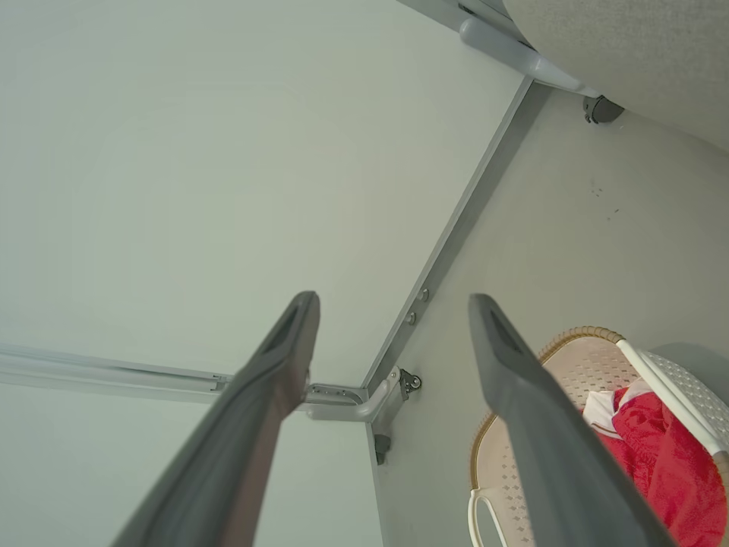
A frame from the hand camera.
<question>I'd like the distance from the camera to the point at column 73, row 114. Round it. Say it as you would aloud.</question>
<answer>Sixty-four centimetres</answer>
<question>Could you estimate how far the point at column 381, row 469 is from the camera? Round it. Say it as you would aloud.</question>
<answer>One hundred seven centimetres</answer>
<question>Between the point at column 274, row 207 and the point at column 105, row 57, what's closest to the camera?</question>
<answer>The point at column 105, row 57</answer>
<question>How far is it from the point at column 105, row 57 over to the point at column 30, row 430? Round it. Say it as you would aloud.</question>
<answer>Seventy-two centimetres</answer>
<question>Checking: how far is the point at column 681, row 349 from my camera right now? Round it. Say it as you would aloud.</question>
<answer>Forty-two centimetres</answer>
